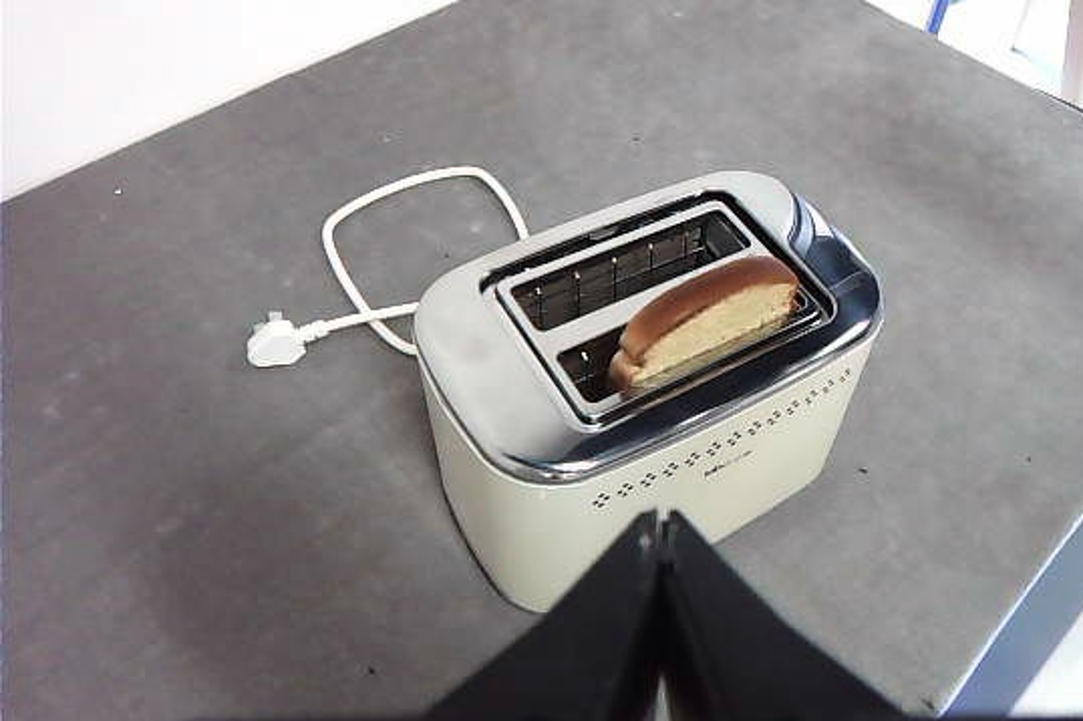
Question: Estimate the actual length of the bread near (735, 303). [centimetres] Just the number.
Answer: 10.3

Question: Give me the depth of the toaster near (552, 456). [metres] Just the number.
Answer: 0.427

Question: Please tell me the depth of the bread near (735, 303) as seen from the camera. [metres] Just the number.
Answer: 0.451

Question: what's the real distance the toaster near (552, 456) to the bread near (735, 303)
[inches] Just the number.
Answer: 4.6

